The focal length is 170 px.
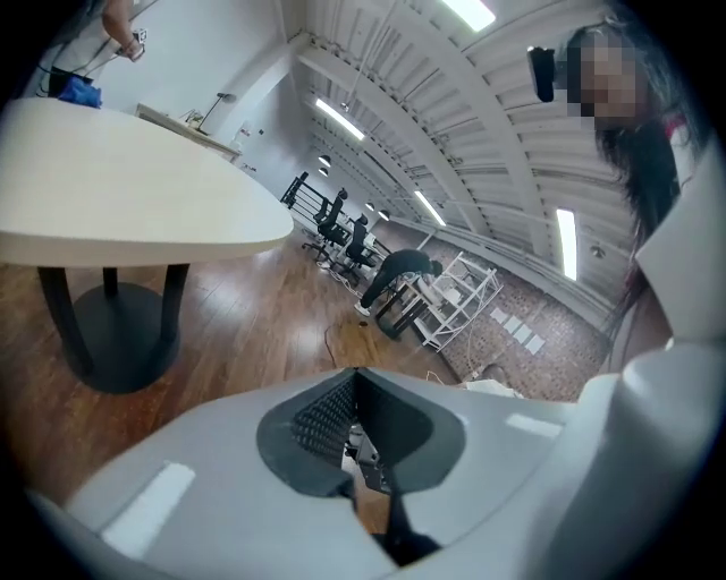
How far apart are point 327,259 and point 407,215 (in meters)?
3.00

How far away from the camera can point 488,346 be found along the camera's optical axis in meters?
2.39

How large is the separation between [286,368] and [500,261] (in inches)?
153.65

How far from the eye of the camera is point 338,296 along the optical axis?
2139mm

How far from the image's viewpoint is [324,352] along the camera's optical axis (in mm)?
1165

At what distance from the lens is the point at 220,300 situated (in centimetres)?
84.9

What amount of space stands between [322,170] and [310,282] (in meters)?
3.56

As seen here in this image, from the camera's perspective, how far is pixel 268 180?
3711 millimetres

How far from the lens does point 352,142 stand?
3.47 metres

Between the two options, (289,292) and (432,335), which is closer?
(289,292)

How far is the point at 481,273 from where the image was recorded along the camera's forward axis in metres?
2.71

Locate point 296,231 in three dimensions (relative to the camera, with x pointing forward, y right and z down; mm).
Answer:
(3162, -1213, -1125)

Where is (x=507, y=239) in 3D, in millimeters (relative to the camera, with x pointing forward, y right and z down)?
(2745, 3023, -998)

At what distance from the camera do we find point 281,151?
3363 millimetres

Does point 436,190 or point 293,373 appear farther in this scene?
point 436,190

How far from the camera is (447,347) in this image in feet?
9.57

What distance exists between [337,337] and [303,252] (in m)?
1.61

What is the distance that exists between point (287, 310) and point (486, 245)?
12.828ft

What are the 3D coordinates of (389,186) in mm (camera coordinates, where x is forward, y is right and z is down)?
(4165, 843, -2767)

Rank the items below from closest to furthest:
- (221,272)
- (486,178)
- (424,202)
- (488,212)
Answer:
(221,272)
(486,178)
(488,212)
(424,202)

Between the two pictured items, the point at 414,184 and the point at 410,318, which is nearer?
the point at 410,318

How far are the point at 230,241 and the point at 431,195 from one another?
4.61 meters

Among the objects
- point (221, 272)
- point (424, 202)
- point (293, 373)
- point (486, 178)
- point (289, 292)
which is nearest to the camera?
point (293, 373)
